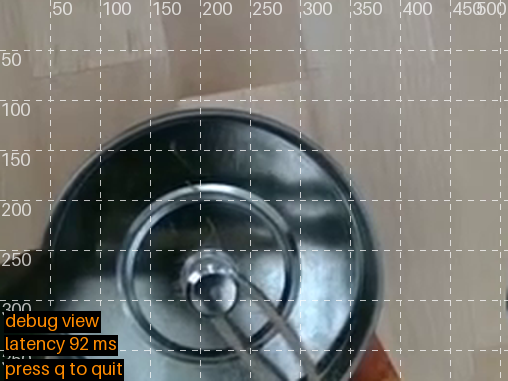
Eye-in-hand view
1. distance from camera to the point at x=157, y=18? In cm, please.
21.4 cm
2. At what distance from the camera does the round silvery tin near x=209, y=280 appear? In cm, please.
13.3 cm
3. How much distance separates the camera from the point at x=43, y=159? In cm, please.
21.5 cm
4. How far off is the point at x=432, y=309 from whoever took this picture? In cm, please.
23.7 cm
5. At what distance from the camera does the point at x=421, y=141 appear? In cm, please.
22.9 cm
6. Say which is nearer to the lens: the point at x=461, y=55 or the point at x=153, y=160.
the point at x=153, y=160
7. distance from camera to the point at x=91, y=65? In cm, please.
21.3 cm
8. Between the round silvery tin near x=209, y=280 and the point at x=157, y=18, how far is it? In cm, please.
11.4 cm
